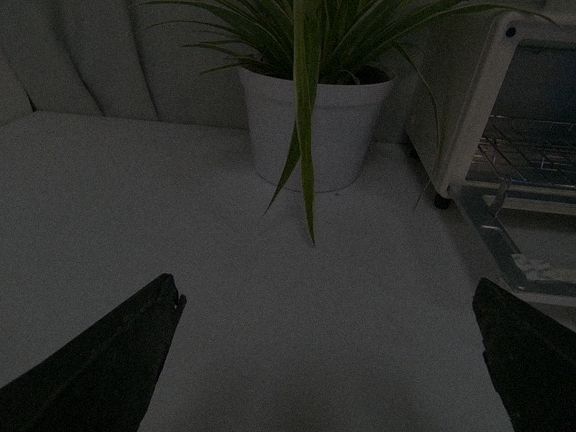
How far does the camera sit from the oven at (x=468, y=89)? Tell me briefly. The oven at (x=468, y=89) sits about 336 mm away.
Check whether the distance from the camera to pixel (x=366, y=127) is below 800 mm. Yes.
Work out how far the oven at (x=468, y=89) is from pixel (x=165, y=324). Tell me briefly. About 348 mm.
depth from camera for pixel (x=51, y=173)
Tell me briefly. Around 454 mm.
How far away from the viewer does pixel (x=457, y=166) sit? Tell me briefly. Roughly 371 mm.
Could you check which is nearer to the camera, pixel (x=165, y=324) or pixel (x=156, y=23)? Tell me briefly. Looks like pixel (x=165, y=324).
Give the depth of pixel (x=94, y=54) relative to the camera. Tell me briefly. About 545 mm from the camera.
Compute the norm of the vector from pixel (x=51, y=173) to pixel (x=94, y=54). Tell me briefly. It's about 211 mm.
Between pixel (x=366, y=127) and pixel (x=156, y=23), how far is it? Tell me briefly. The distance is about 337 mm.
